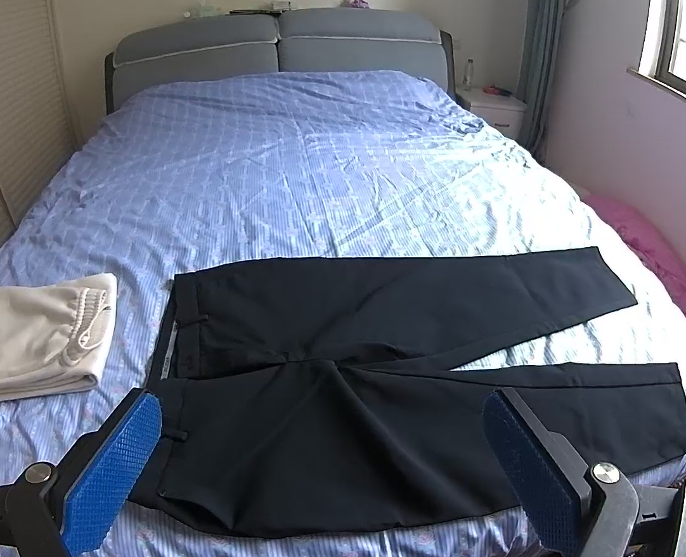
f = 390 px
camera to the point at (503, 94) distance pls 221.9 cm
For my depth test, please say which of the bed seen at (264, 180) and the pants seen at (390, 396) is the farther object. The bed
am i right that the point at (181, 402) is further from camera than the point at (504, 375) Nope
